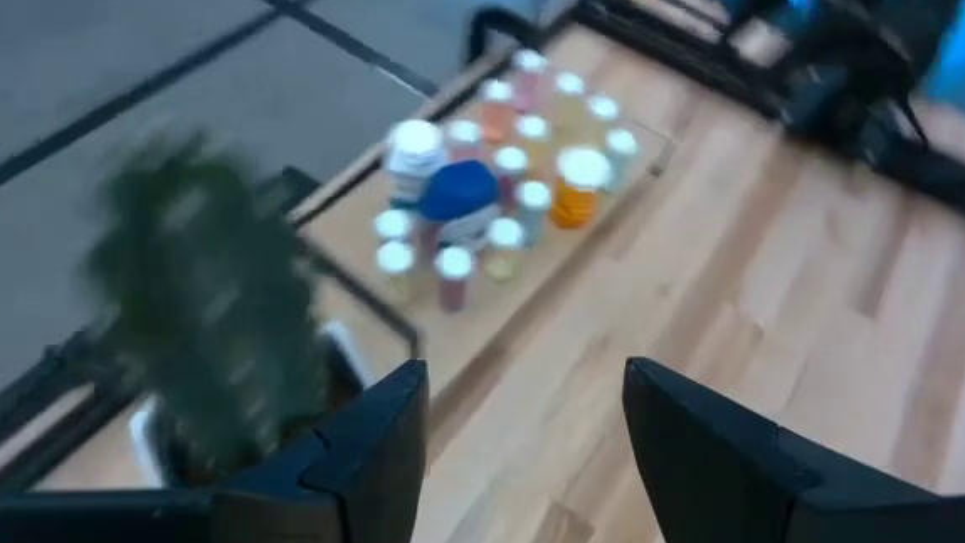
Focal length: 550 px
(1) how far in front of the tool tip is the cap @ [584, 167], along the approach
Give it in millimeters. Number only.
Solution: 382
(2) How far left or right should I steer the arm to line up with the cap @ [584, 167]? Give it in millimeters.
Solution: 82 to the right
